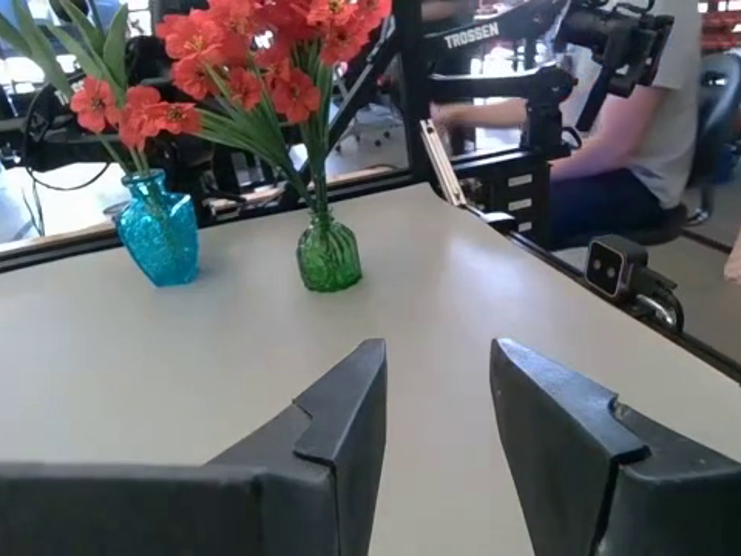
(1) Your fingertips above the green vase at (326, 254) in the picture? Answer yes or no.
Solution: No.
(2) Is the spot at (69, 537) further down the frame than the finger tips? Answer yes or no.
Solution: Yes.
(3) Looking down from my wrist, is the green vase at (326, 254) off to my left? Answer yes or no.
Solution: yes
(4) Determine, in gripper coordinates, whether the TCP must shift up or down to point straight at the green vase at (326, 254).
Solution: The gripper should go down.
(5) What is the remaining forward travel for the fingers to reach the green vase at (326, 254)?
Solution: About 0.396 meters along the axis.
